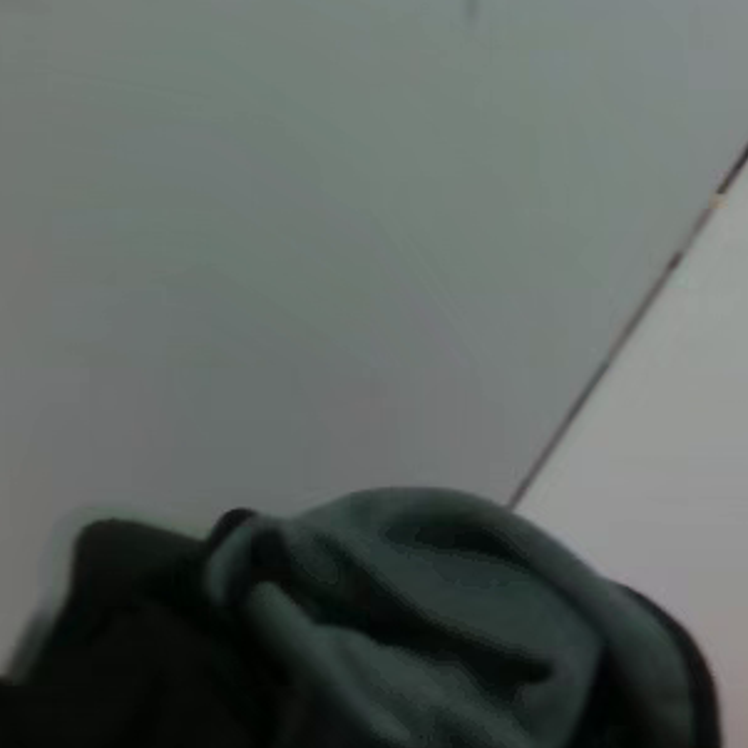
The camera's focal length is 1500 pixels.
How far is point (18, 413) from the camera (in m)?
0.66
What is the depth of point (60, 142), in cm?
62.6
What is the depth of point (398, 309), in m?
0.69
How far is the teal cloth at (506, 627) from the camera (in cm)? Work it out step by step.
True span ≈ 14.3 cm
Edge pixels: (249, 627), (664, 627)
Apparent span = 664 - 249 = 415 px
Depth = focal length × true span / apparent span = 1500 × 14.3 / 415 = 51.7 cm
